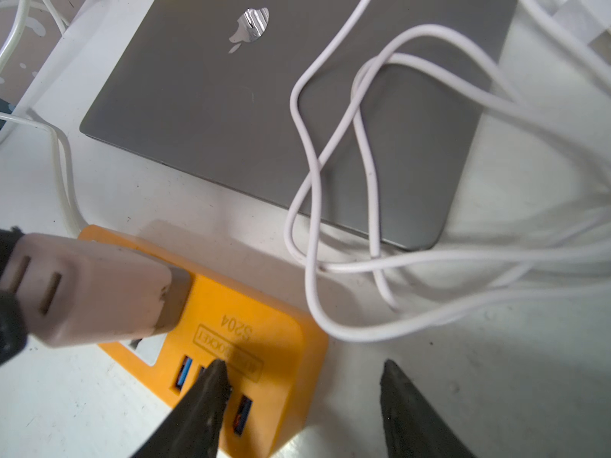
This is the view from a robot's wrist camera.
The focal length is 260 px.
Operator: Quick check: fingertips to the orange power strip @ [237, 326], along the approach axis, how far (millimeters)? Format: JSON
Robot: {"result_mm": 10}
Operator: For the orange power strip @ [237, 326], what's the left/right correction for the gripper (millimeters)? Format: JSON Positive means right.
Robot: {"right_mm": -25}
